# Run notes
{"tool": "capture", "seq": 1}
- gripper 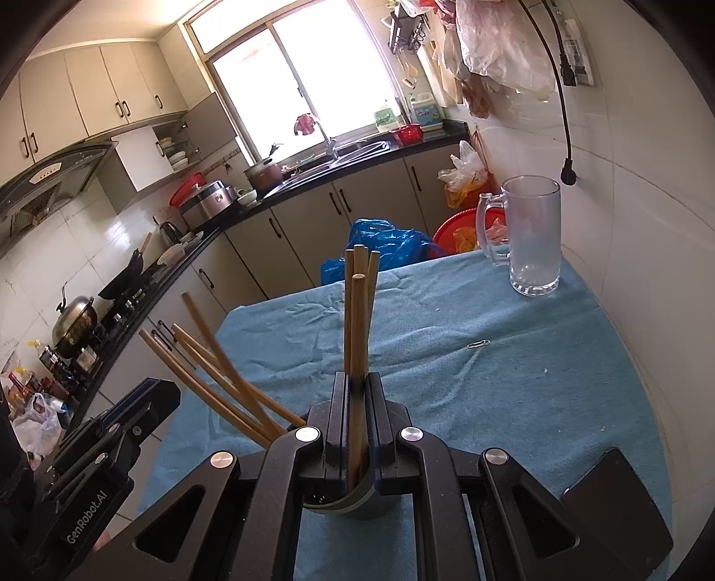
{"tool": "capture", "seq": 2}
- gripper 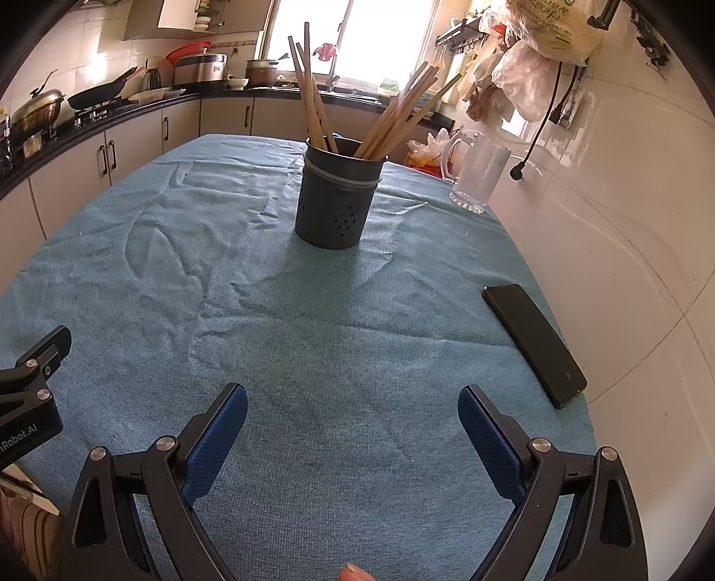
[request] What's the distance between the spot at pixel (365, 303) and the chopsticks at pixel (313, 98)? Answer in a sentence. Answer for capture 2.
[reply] A straight line from the spot at pixel (365, 303) to the chopsticks at pixel (313, 98) would be 8.2 inches long.
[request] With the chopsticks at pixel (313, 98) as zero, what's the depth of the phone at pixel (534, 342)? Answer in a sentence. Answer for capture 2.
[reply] From the camera, the phone at pixel (534, 342) is more distant than the chopsticks at pixel (313, 98) by 1.5 inches.
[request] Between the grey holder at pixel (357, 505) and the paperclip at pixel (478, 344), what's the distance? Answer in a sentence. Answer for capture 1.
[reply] Measured point to point, the grey holder at pixel (357, 505) and the paperclip at pixel (478, 344) are 9.2 inches apart.
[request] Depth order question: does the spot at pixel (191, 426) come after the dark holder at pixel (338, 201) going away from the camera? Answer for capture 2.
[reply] no
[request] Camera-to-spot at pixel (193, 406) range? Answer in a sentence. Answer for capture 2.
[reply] From the lens, the spot at pixel (193, 406) is about 5.6 inches away.
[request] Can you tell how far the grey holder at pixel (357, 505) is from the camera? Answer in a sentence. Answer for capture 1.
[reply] The depth of the grey holder at pixel (357, 505) is 6.3 inches.
